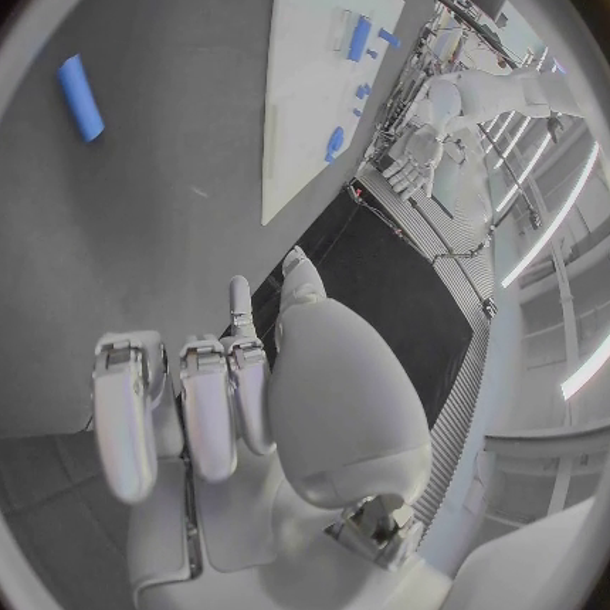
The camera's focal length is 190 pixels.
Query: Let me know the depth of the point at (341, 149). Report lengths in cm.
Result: 51.7 cm
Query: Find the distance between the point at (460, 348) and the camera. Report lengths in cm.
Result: 111.5 cm
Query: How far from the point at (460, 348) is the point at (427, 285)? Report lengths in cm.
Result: 44.8 cm
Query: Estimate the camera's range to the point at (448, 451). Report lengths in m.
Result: 0.968 m
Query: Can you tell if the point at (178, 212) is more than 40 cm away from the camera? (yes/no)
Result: no
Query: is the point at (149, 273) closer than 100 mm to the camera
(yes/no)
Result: no
